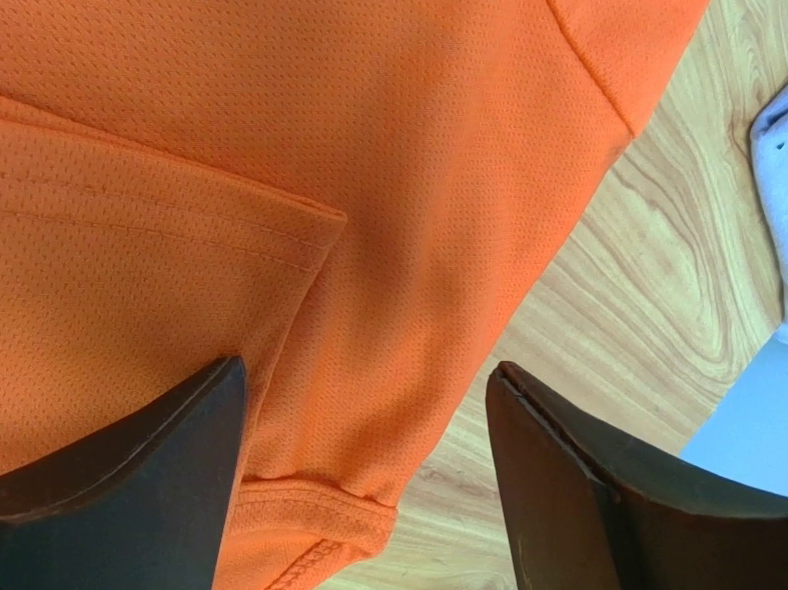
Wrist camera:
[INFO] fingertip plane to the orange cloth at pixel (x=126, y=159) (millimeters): 12
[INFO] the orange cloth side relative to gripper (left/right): left
